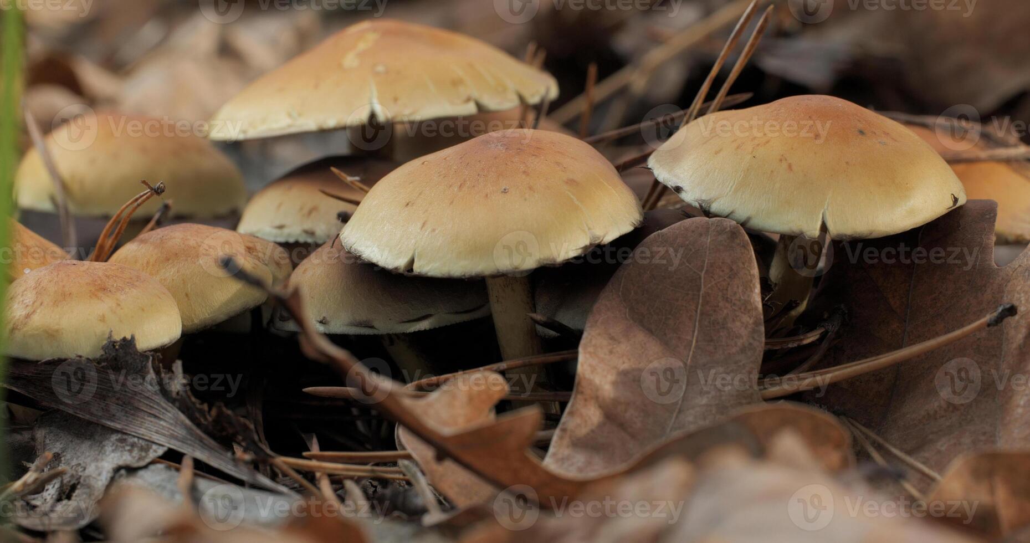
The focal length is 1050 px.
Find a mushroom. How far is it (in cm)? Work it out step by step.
Location: (383, 81)
Opposite edges: (216, 112), (550, 75)
Span in the image = √((550 − 216)² + (112 − 75)²) = 336 px
True span ≈ 6.2 cm
Depth = focal length × true span / span in the image = 1050 × 6.2 / 336 = 19.4 cm
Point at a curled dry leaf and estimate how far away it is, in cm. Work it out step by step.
Location: (665, 347)
Opposite edges: (579, 473), (742, 230)
Span in the image = √((742 − 579)² + (473 − 230)²) = 293 px
True span ≈ 3.9 cm
Depth = focal length × true span / span in the image = 1050 × 3.9 / 293 = 14.0 cm
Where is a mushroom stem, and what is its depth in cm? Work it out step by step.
Location: (517, 331)
Opposite edges: (503, 275), (546, 411)
Span in the image = √((546 − 503)² + (411 − 275)²) = 143 px
True span ≈ 2.2 cm
Depth = focal length × true span / span in the image = 1050 × 2.2 / 143 = 16.2 cm
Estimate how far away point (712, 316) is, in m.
0.142
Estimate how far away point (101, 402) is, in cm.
14.6
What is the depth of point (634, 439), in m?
0.133
